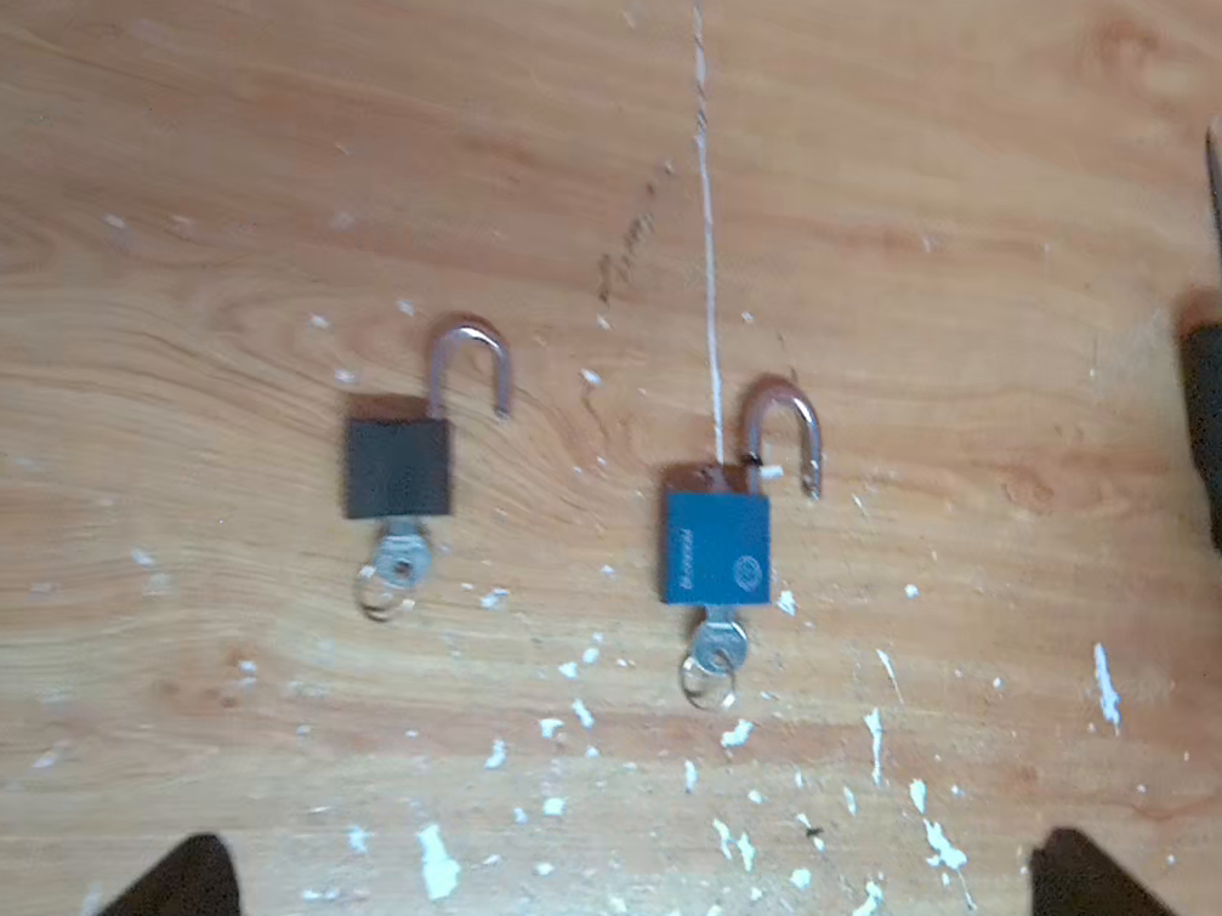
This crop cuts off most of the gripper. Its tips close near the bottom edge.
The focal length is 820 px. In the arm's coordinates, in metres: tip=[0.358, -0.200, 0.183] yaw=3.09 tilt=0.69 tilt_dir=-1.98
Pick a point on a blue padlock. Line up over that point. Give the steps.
Blue padlock: at (714, 535)
Where the gripper would land: (466, 680)
Gap right in the picture ≈ 0.079 m
Gap up in the picture ≈ 0.042 m
Picture right, in the arm's axes = (cos(yaw), sin(yaw)) = (cos(3.09), sin(3.09)) = (-0.999, 0.052)
Picture up, in the arm's axes = (-sin(yaw), cos(yaw)) = (-0.052, -0.999)
Move = gap right × picture right + gap up × picture up = 0.079 × (-0.999, 0.052) + 0.042 × (-0.052, -0.999) = (-0.081, -0.038) m
Target = tip + move = (0.358, -0.200) + (-0.081, -0.038) = (0.277, -0.238) m
Length of the move = √((-0.081)² + (-0.038)²) = 0.089 m
Lined up before the move (within 0.02 m)? 0.089 ≥ 0.02, so no
